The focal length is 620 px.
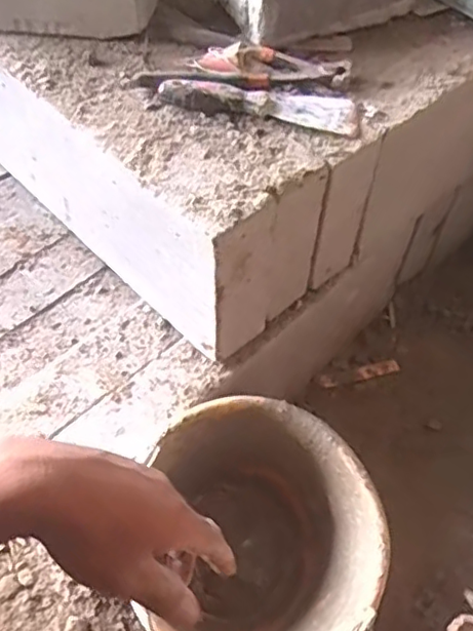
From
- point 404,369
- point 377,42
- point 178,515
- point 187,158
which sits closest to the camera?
point 178,515

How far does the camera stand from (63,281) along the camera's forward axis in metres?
0.753

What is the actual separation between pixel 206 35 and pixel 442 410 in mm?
578

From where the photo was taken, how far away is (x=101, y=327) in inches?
27.96

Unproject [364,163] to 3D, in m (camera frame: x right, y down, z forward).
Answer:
(0.127, -0.151, 0.622)

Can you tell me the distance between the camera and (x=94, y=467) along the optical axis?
0.335 meters

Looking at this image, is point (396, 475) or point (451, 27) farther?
point (396, 475)

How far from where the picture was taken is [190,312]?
0.646 metres

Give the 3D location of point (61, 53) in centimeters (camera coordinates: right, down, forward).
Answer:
(-19.0, -28.3, 66.6)

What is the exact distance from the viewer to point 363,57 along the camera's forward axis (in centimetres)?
68.9

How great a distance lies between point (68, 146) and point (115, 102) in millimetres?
69

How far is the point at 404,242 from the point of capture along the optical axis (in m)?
0.857

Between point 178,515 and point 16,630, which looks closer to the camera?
point 178,515

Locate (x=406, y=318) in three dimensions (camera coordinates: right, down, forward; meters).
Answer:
(0.261, 0.005, 0.969)

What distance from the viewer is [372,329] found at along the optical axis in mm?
958

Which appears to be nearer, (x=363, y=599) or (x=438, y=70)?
(x=363, y=599)

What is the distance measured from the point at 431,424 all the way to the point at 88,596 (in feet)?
1.615

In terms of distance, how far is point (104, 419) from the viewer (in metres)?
0.634

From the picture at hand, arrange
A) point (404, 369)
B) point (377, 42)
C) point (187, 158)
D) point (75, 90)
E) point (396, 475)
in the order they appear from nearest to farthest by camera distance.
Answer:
1. point (187, 158)
2. point (75, 90)
3. point (377, 42)
4. point (396, 475)
5. point (404, 369)

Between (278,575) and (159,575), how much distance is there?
402 millimetres

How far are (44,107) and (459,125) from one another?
1.528 feet

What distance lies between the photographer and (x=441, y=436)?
33.59 inches

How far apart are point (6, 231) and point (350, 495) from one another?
529 mm
